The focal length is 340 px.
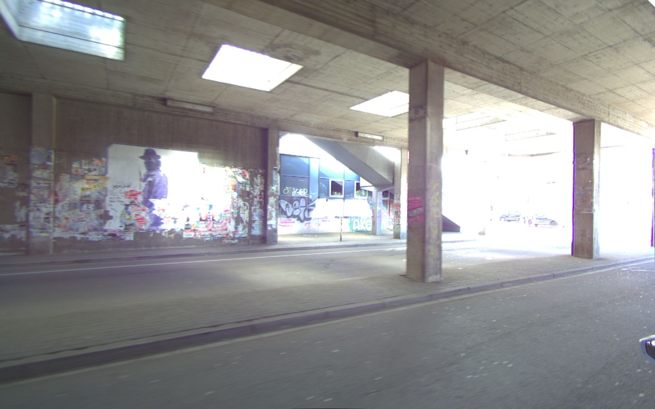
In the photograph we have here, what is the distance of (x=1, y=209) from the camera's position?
9.42 meters

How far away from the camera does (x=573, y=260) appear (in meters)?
9.23

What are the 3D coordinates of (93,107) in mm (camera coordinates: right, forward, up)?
(-7375, 10495, 2981)

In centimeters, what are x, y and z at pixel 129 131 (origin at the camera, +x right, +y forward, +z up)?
(-653, 1096, 239)

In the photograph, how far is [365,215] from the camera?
2049 centimetres

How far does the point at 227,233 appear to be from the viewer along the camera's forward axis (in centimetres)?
1268

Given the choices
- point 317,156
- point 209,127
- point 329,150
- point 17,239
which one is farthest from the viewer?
point 317,156

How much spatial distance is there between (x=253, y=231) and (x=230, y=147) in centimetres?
325

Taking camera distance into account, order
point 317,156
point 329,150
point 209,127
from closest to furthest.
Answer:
point 209,127
point 329,150
point 317,156

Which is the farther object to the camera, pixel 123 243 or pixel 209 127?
pixel 209 127

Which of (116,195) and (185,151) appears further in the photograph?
(185,151)

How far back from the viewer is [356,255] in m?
10.6

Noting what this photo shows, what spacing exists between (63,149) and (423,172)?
10501mm

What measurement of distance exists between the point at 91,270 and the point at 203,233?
15.0 ft

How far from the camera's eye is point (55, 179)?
998 cm

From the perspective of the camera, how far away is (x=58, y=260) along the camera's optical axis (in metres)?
9.04

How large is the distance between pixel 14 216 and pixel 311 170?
39.9 ft

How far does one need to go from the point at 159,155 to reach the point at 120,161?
1.17m

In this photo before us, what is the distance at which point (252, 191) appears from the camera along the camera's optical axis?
1319 cm

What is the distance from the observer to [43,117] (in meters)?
9.69

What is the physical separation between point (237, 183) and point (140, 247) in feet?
12.8

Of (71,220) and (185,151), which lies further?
(185,151)

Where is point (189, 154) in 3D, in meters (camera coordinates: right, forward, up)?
(-5.00, 11.95, 1.80)
